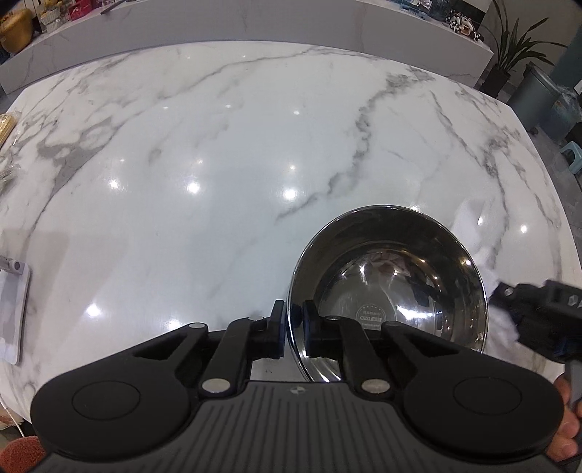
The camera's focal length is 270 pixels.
- 3D distance between pixel (235, 465) and pixel (406, 192) (cm): 26.6
- 3D distance between pixel (335, 179) and pixel (432, 198) (cm): 10.6
- 3D distance between pixel (274, 243) and pixel (470, 171) (cm): 26.3
- pixel (335, 179) z distance from camera (cm): 25.0
- estimated depth of pixel (470, 171) (cm): 28.4
- distance camera to pixel (499, 144) (cm): 32.5
- estimated depth of pixel (274, 243) (cm): 21.7
- pixel (406, 192) range from camera (cm): 25.4
